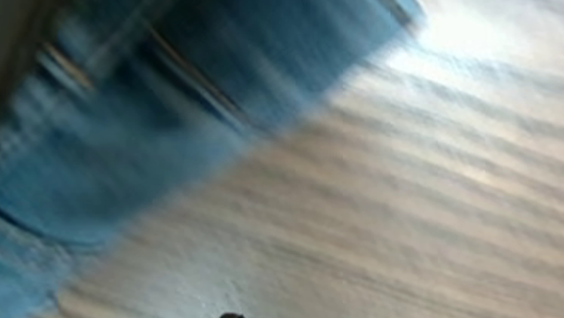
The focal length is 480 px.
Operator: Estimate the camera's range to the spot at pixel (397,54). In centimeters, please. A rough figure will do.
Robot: 13 centimeters, roughly.
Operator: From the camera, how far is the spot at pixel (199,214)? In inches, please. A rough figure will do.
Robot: About 6 inches from the camera.
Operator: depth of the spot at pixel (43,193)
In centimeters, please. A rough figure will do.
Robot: Approximately 14 centimeters.
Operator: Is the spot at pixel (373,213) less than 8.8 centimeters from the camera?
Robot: No.
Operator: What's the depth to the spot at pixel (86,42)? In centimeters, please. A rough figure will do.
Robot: It's about 13 centimeters away.
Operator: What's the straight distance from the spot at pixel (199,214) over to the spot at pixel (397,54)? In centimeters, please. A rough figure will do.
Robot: ~7 centimeters
